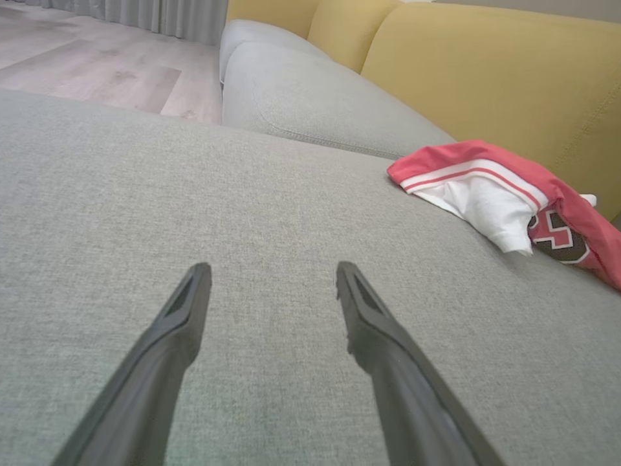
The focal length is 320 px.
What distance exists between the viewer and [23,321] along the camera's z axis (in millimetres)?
116

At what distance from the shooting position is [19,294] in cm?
12.4

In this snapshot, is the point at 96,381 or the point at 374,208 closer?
the point at 96,381

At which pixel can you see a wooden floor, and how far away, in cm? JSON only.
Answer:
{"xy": [52, 58], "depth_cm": 149.3}

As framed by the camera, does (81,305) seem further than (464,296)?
No

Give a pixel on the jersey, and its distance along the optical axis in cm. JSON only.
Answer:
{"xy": [504, 188], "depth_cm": 29.3}

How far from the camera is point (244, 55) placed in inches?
44.85

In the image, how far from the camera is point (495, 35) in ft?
2.864

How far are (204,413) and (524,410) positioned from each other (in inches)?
6.50

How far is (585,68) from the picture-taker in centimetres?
65.7

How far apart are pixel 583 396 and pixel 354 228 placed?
170mm

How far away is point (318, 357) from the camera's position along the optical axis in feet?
0.500

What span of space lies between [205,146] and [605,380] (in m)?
0.347

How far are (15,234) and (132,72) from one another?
77.25 inches

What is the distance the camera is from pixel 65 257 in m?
0.146

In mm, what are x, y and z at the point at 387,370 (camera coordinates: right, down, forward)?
(18, 32, 74)

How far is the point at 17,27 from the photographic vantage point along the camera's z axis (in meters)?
1.809

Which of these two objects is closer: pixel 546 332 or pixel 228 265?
pixel 228 265

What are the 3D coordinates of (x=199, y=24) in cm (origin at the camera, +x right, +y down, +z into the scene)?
(-106.1, -200.4, 298.0)
